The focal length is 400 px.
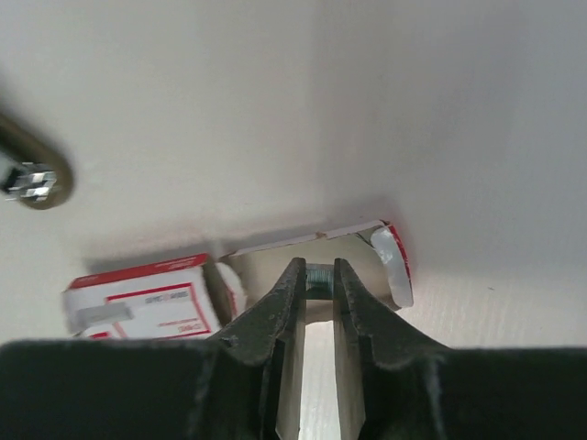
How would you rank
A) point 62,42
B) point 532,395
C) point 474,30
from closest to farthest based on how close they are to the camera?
1. point 532,395
2. point 474,30
3. point 62,42

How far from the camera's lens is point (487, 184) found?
0.16m

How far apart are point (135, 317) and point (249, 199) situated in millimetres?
72

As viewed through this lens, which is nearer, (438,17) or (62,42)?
(438,17)

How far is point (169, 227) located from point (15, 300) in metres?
0.09

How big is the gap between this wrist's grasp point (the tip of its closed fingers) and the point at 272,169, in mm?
48

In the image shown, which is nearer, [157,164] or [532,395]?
[532,395]

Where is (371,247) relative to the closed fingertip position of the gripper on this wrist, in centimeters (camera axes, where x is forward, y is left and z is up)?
(1.7, -2.3, 0.6)

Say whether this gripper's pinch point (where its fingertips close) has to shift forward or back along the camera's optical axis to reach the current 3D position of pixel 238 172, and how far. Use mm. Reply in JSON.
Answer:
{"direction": "forward", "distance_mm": 25}

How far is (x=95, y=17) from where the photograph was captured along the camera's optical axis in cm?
16.8

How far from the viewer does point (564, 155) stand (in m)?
0.15

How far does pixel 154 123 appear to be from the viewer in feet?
0.57

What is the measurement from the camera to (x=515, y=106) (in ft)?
0.49

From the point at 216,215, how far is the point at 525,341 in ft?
0.49

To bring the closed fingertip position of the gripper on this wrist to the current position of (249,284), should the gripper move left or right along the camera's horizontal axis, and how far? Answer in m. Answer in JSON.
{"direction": "left", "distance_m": 0.029}

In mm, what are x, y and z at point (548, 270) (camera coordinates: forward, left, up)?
(161, -110, -22)

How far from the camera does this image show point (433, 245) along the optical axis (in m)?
0.17

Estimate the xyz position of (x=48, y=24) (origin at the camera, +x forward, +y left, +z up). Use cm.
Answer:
(17.2, 10.2, 8.2)

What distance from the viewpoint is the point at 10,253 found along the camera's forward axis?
0.20 metres

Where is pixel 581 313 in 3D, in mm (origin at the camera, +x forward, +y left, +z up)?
(163, -127, -42)

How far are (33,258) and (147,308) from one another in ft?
0.23

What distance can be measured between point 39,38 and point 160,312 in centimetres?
12.7

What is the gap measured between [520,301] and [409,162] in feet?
0.26

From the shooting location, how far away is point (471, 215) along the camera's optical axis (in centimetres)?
16.1

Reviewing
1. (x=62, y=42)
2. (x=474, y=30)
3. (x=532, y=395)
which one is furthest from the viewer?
(x=62, y=42)

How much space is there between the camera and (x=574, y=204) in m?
0.15
